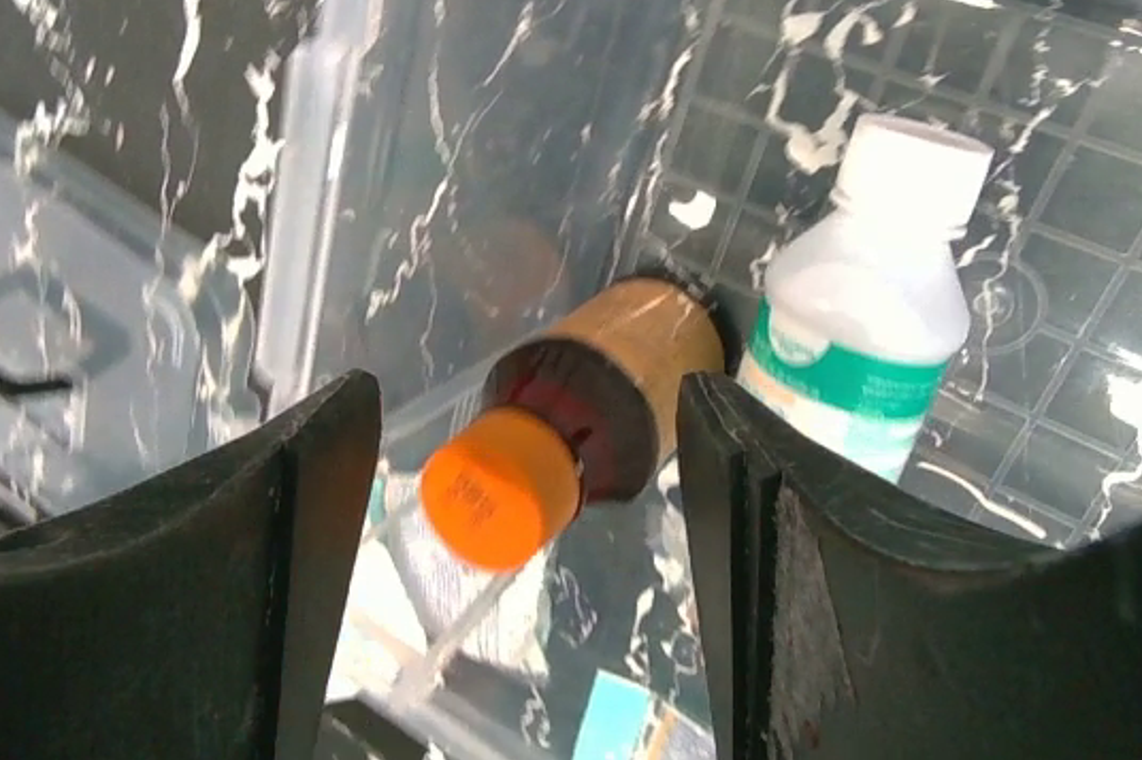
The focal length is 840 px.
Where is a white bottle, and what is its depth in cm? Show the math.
Location: (857, 318)
Endpoints: (790, 243), (969, 328)
Size in pixels = √((969 − 790)² + (328 − 243)²) = 198 px
Actual size ≈ 4.2 cm
Distance from the camera = focal length × actual size / size in pixels = 840 × 4.2 / 198 = 17.8 cm
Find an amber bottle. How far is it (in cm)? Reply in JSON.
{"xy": [606, 388], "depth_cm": 17.7}
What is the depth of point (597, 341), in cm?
18.6
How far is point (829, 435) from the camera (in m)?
0.182
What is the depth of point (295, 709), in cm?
9.9
